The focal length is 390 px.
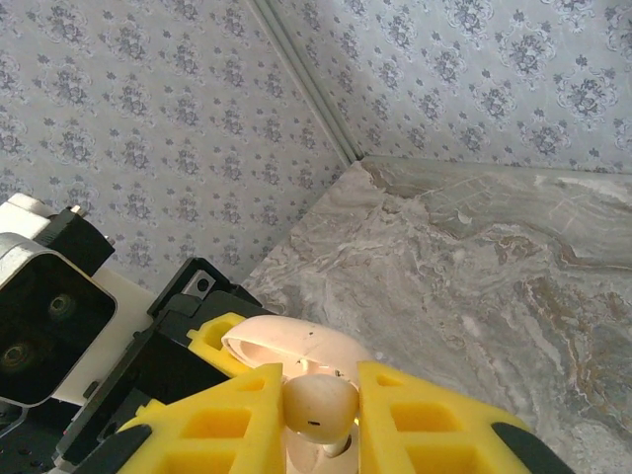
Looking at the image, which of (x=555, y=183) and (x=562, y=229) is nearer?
(x=562, y=229)

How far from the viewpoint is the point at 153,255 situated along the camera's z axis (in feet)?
2.290

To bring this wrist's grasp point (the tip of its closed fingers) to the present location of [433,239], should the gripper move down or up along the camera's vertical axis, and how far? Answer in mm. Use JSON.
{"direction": "up", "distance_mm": 32}

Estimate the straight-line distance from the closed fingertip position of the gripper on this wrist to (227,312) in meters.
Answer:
0.067

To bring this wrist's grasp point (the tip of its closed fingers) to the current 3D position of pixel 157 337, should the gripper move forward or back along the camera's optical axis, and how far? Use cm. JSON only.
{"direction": "forward", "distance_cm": 6.2}

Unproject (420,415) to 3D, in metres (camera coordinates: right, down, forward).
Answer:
(0.019, 0.033, 0.071)

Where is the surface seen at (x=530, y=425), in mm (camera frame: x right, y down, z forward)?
(191, 168, 342)

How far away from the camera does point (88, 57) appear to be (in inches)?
22.82

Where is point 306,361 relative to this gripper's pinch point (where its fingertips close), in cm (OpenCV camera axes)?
(-0.4, -0.1, 1.2)

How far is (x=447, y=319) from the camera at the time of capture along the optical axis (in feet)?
1.511

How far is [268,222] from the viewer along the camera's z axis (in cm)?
82.3

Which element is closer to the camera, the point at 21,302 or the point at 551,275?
the point at 21,302

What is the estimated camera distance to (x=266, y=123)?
772mm

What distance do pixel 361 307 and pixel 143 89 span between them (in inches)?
19.62

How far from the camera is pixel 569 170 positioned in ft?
1.779

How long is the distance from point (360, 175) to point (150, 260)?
17.32 inches

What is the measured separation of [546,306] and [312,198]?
1.825ft

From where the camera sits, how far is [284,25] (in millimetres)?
729

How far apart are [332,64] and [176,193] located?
1.243 feet

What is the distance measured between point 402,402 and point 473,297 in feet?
1.412

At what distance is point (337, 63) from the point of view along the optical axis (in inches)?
28.32

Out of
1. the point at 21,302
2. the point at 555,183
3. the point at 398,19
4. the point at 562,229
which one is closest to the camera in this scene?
the point at 21,302

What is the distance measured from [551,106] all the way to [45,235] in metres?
0.561

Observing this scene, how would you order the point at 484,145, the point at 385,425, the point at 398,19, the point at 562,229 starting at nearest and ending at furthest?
the point at 385,425 → the point at 562,229 → the point at 398,19 → the point at 484,145

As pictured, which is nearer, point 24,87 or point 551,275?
point 551,275

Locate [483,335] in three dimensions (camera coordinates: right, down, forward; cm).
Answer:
(18.3, 10.8, 42.4)

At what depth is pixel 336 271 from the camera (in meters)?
0.629
